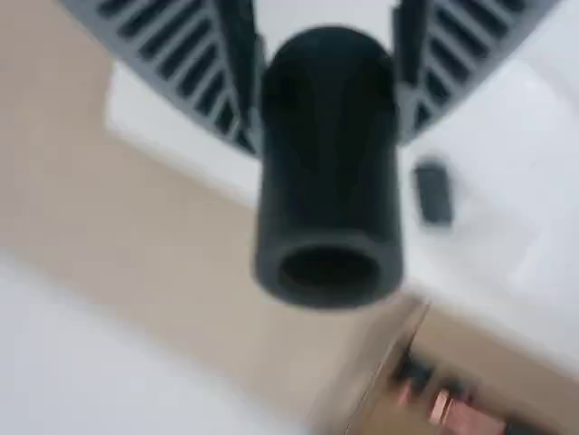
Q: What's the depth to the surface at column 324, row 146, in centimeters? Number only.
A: 9.2
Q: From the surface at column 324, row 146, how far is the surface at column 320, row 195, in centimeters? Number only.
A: 1.2
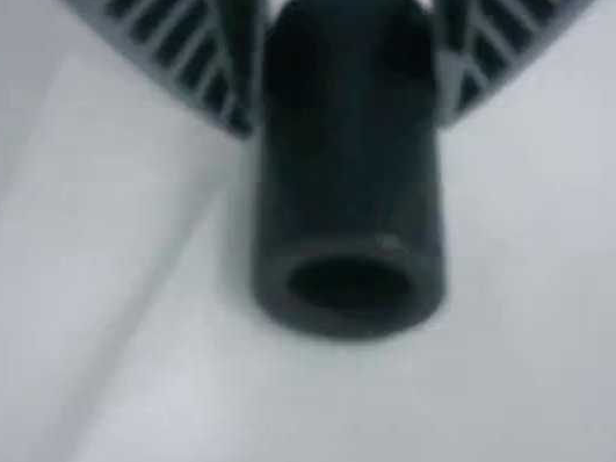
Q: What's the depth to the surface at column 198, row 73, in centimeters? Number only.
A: 9.2
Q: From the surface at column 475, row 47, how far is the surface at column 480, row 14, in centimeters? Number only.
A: 0.8
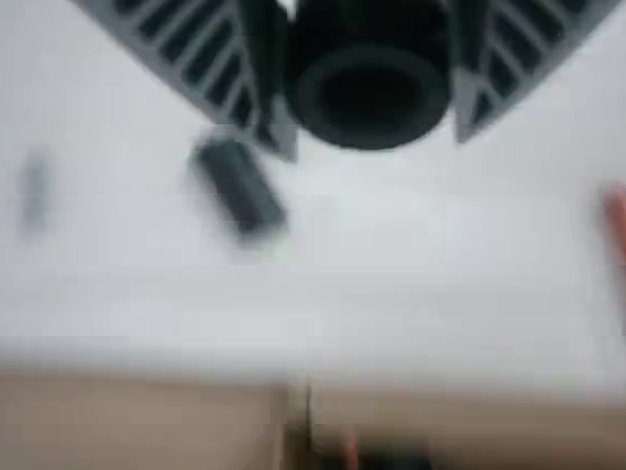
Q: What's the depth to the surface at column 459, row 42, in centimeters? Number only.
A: 8.7
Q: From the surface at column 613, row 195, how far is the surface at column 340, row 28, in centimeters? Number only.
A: 23.9
